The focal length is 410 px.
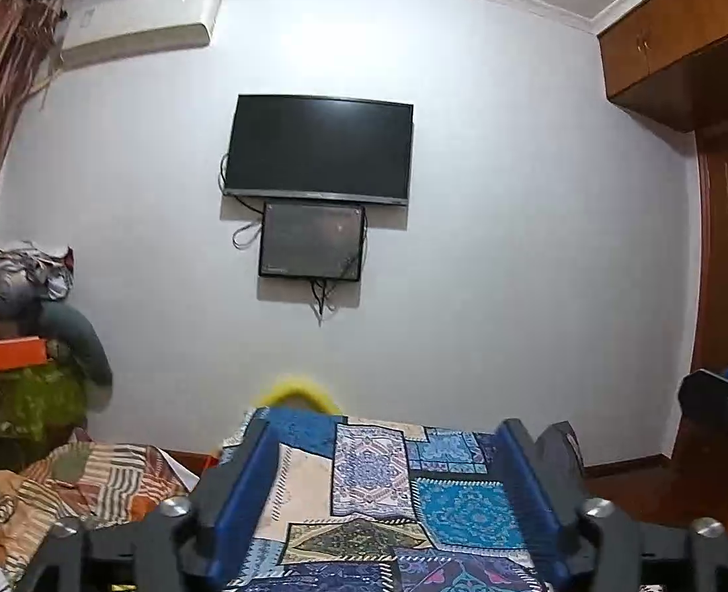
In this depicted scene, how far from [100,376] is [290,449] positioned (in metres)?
1.187

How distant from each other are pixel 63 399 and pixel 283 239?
3.771 ft

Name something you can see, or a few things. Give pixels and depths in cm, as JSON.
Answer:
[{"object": "blue patchwork bedspread", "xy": [453, 512], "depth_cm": 72.9}, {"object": "television", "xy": [319, 149], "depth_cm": 153.0}]

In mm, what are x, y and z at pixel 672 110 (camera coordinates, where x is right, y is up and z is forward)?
(1631, 1050, 1554)

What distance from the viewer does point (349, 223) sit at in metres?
1.547

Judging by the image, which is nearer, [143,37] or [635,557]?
[635,557]

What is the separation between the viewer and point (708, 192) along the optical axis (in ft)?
5.314

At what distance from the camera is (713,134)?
1526 millimetres

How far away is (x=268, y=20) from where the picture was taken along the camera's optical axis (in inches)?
60.98

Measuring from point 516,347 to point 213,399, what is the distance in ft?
4.393

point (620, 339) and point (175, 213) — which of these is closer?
point (175, 213)

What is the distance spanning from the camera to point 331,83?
159.0 cm

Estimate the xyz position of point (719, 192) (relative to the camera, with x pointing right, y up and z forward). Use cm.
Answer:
(192.7, 62.1, 154.0)

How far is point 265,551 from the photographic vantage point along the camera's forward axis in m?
0.509

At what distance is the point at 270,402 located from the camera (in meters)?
1.623

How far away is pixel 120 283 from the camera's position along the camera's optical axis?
5.073 ft

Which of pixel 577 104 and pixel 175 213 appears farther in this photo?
pixel 577 104

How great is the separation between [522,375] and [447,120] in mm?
1186
